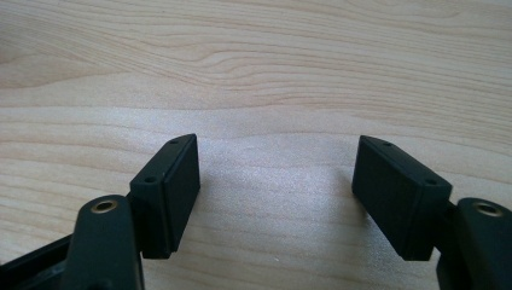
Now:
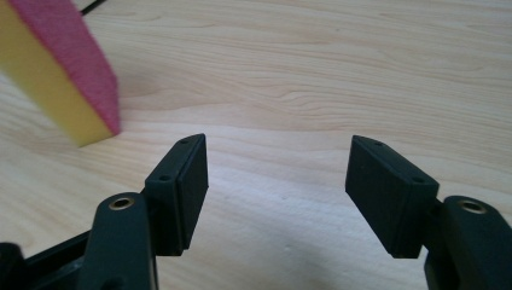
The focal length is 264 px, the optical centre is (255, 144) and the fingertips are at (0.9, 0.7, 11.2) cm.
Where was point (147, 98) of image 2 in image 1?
[1, 69]
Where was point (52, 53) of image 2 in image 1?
out of view
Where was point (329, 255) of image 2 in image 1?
out of view
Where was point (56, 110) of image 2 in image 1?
out of view
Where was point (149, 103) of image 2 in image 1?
[2, 77]
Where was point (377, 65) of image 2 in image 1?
[331, 13]
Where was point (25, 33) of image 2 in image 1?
out of view
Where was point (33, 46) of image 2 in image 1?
out of view
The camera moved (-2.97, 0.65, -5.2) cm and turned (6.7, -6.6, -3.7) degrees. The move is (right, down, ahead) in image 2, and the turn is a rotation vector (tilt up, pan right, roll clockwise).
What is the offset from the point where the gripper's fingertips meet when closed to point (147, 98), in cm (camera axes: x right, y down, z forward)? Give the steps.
In image 1: (1, 69)
Lens distortion: small
With the camera's turn undone = (1, 69) rotated by (-6.7, 6.6, 3.7) degrees = (63, 93)
Parallax in x = 63 - 147 = -84 px
Pixels from centre = 63 - 255 = -192 px
Depth = (focal length * move right - pixels from centre * move ahead) / parallax = (264 * (-2.97) - (-192) * (-5.2)) / (-84) = (-784.08 - 998.4) / (-84) = -1782.48 / (-84) = 21.2 cm
Right of the camera = (x - centre x) * depth / focal length = (147 - 255) * 21.2 / 264 = -8.7 cm
Down from the camera = (y - centre y) * depth / focal length = (98 - 144) * 21.2 / 264 = -3.7 cm
Offset = (right, down, depth) - fingertips = (-8.7, -3.7, 21.2) - (0.9, 0.7, 11.2) = (-9.6, -4.4, 10.0) cm
Between the fingers? no
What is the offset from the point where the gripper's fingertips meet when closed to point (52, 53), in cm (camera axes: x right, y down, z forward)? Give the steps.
In image 1: out of view, so can't triangulate
Depth by eye ≈ 13.2 cm
Right of the camera ≈ -10.3 cm
Down from the camera ≈ -4.6 cm
Offset = (right, down, depth) - fingertips = (-10.3, -4.6, 13.2) - (0.9, 0.7, 11.2) = (-11.2, -5.3, 2.0) cm
Between the fingers? no
